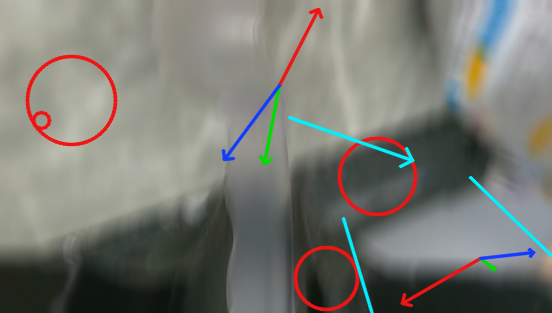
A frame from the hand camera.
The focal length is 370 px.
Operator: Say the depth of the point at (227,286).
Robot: 11 centimeters
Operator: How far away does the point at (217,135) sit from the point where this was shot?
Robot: 26 centimeters
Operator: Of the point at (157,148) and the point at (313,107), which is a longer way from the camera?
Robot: The point at (313,107)
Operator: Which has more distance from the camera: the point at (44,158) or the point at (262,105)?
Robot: The point at (44,158)
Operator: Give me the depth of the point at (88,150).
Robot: 23 centimeters
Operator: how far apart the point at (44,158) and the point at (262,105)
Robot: 15 centimeters
